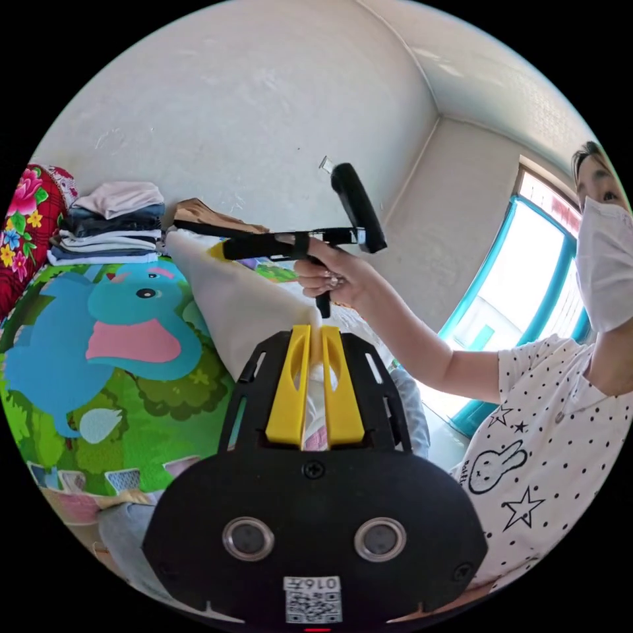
### does point x=397, y=270 exceed 100 cm in distance from the camera
Yes or no?
yes

### Could you estimate how far point x=227, y=393 is from the camera, in cm?
Approximately 28 cm.

### Which has the larger depth value, point x=307, y=156 or point x=402, y=278?
Point x=402, y=278 is further away.

### Need the closer of point x=377, y=190 and point x=271, y=410 to the camera.
Point x=271, y=410, it seems.

